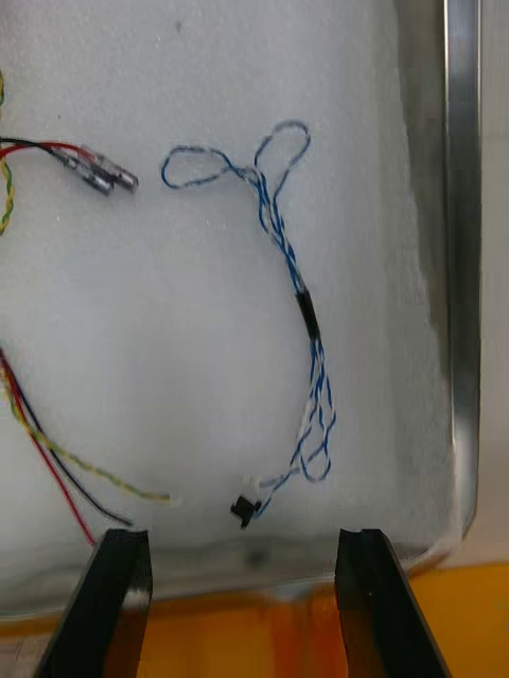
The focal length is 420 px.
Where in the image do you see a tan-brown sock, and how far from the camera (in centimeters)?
I don't see a tan-brown sock.
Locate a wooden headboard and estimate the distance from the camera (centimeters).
I don't see the wooden headboard anywhere in the frame.
